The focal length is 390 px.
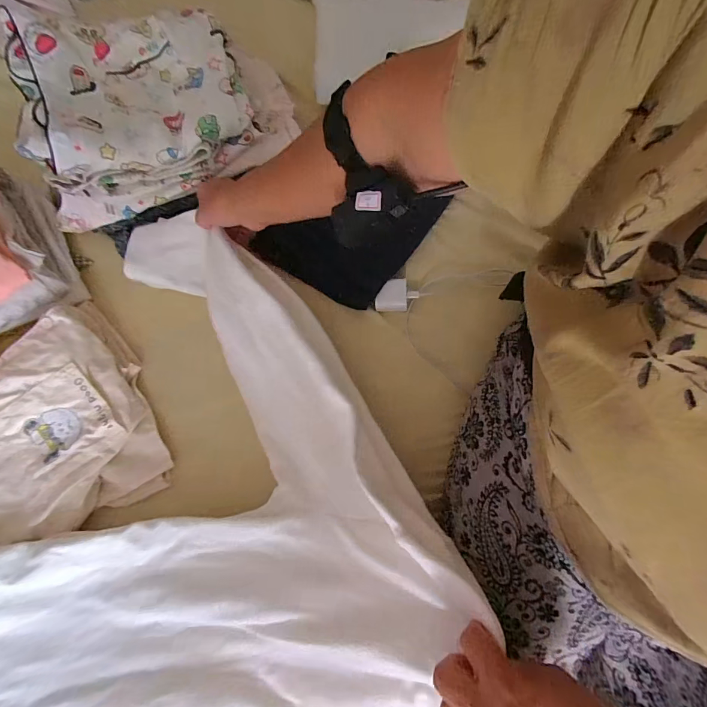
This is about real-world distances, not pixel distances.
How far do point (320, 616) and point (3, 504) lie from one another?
390 millimetres

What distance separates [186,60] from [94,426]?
18.91 inches

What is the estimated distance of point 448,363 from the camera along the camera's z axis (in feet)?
1.689

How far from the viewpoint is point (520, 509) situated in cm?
34.2

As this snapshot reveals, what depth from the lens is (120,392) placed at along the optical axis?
0.495m

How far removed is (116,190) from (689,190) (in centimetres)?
59.1

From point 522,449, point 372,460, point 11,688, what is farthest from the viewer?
point 11,688

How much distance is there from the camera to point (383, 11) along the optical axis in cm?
56.4

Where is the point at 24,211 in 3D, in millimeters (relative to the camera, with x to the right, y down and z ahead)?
(-453, -197, 557)

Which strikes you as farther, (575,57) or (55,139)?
(55,139)

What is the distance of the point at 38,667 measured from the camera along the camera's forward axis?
1.444 ft

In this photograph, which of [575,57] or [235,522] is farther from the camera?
[235,522]

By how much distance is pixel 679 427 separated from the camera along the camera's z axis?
0.152 m

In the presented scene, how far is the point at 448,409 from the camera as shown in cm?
49.4

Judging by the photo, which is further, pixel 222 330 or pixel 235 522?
pixel 222 330

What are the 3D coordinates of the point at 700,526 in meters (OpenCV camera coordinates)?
(0.150, 0.075, 0.162)

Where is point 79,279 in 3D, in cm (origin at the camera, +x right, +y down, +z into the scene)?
(-37.7, -10.3, 55.6)

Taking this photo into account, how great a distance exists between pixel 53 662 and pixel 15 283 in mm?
416

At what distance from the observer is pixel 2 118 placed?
0.667 meters

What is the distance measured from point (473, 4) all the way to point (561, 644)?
47.1 cm

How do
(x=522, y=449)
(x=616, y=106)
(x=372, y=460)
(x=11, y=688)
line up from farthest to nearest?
(x=11, y=688)
(x=372, y=460)
(x=522, y=449)
(x=616, y=106)

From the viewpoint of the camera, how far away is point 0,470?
47.6cm

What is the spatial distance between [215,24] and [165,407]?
50.4cm
